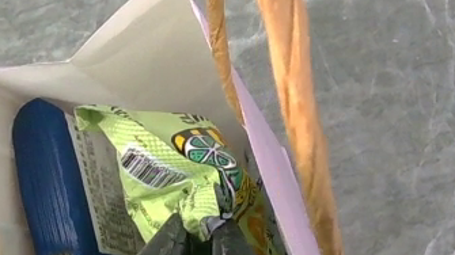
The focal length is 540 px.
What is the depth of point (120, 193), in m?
0.205
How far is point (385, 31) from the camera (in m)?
0.349
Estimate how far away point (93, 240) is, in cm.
18.5
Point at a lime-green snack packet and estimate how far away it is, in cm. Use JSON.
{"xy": [177, 163], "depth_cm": 14.6}
